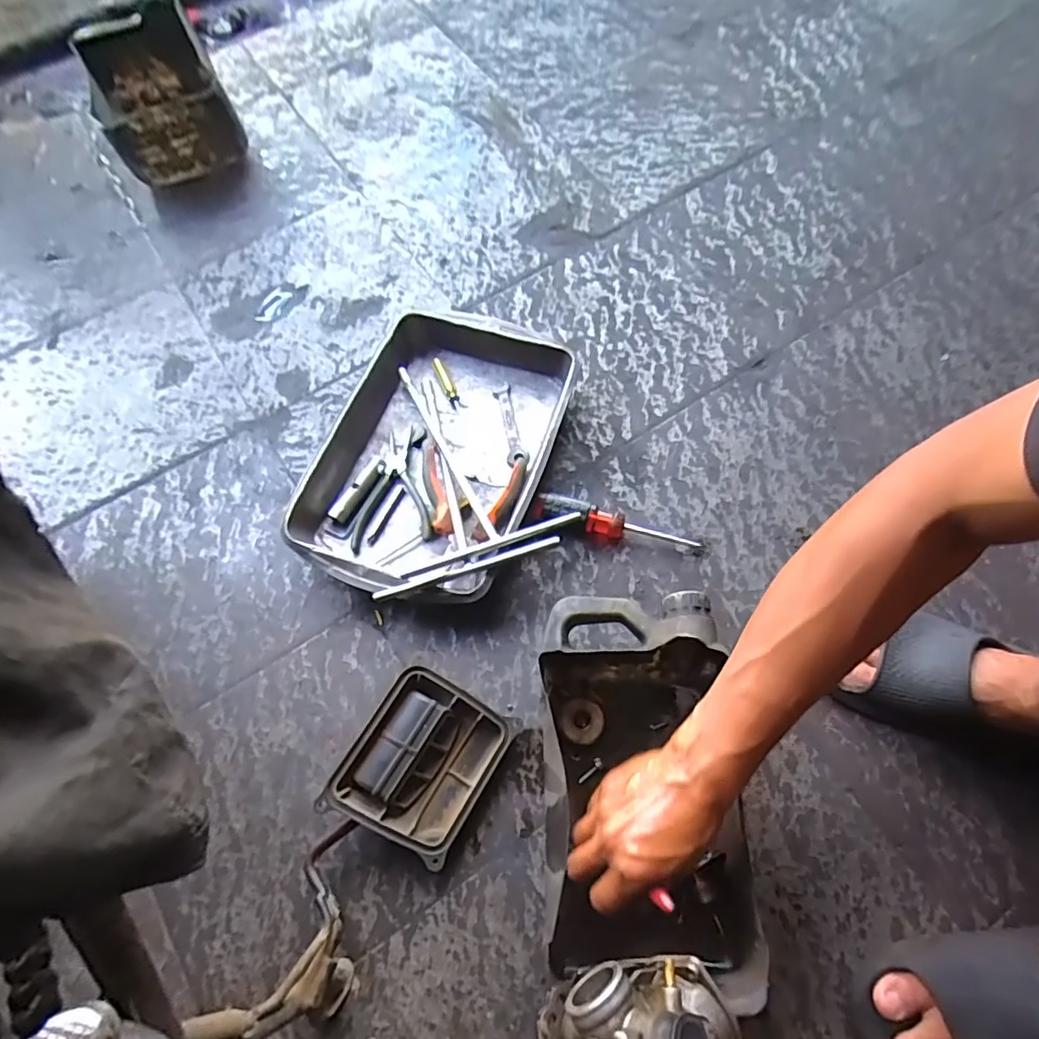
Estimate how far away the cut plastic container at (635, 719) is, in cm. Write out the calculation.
Endpoints: (707, 596), (718, 985)
Real size ~ 34.8 cm
Size in pixels = sqrt((718 - 707)**2 + (985 - 596)**2) = 389 px
Focal length ~ 560 px
Distance = focal length * real size / size in pixels = 560 * 34.8 / 389 = 50.1 cm
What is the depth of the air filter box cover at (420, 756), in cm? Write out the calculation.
Endpoints: (466, 692), (378, 835)
Real size ~ 16.0 cm
Size in pixels = sqrt((466 - 378)**2 + (835 - 692)**2) = 168 px
Distance = focal length * real size / size in pixels = 560 * 16.0 / 168 = 53.3 cm
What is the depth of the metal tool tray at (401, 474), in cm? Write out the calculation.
Endpoints: (516, 326), (359, 590)
Real size ~ 35.8 cm
Size in pixels = sqrt((516 - 359)**2 + (590 - 326)**2) = 307 px
Distance = focal length * real size / size in pixels = 560 * 35.8 / 307 = 65.3 cm
